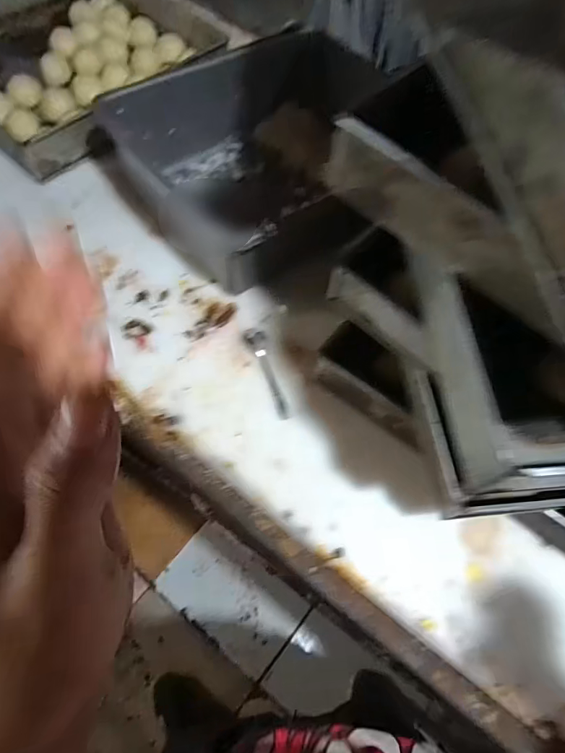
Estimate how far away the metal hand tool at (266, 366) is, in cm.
57.7
